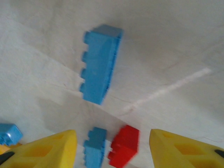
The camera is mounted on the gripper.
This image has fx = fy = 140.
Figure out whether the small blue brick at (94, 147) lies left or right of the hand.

left

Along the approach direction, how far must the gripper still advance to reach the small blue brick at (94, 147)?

4.8 centimetres

